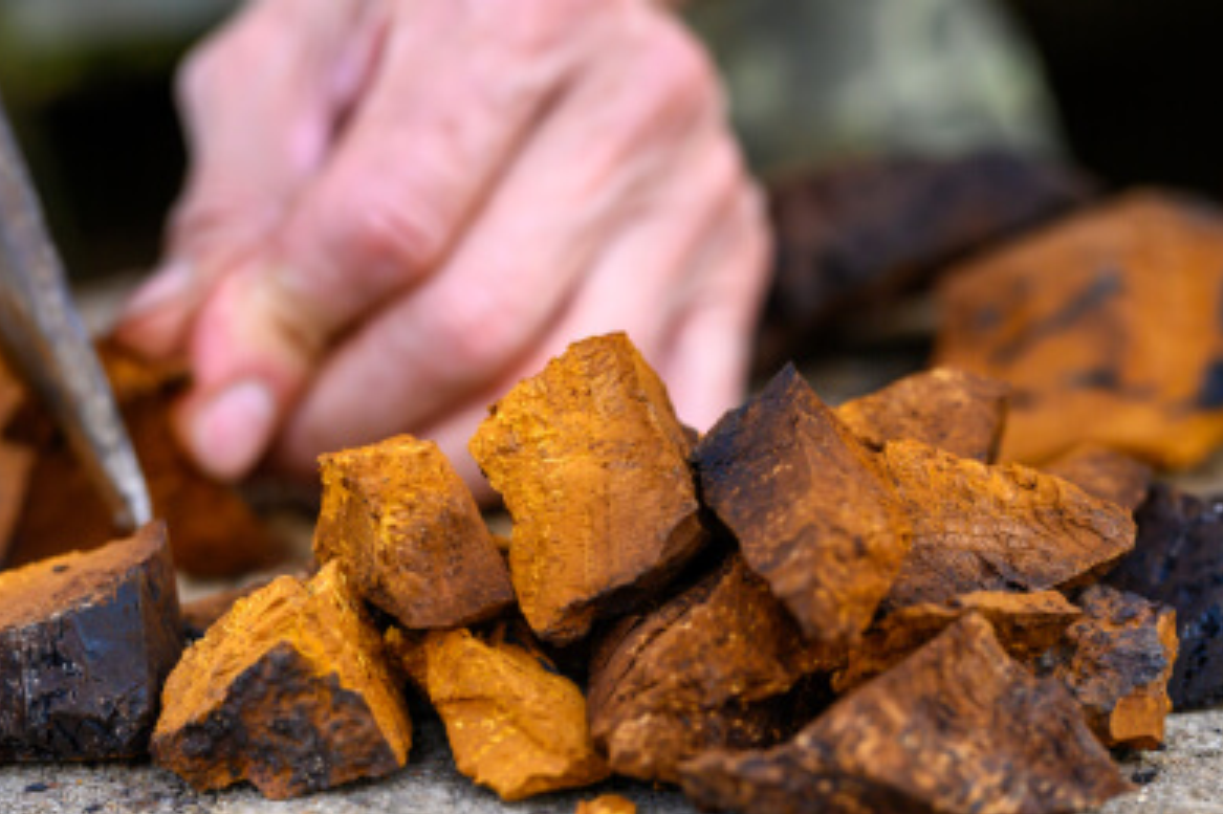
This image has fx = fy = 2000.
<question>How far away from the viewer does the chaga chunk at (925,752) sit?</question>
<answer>approx. 24.8 centimeters</answer>
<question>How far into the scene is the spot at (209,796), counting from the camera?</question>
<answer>approx. 28.0 centimeters</answer>
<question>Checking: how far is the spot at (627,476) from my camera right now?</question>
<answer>approx. 27.5 centimeters</answer>
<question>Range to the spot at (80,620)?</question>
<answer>approx. 28.4 centimeters</answer>
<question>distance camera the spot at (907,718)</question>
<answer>approx. 25.1 centimeters</answer>
